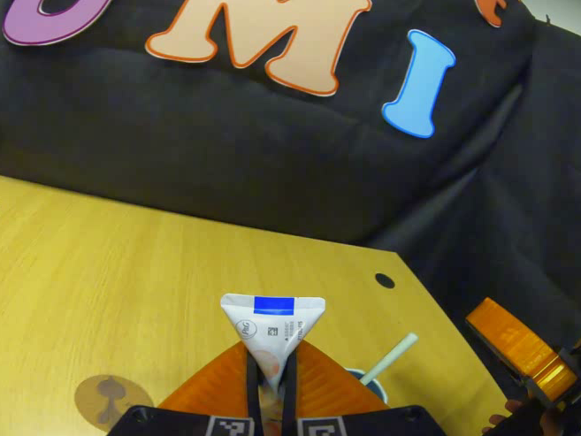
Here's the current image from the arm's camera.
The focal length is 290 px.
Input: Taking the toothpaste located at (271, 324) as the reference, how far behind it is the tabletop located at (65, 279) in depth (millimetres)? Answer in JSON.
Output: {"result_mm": 160}
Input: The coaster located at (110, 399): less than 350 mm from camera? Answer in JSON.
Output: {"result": true}
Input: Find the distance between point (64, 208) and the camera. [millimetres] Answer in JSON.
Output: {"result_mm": 380}
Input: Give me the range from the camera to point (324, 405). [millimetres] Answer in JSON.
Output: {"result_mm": 77}
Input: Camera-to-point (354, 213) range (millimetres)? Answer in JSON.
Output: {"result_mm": 645}
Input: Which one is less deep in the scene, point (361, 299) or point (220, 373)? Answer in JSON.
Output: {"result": "point (220, 373)"}
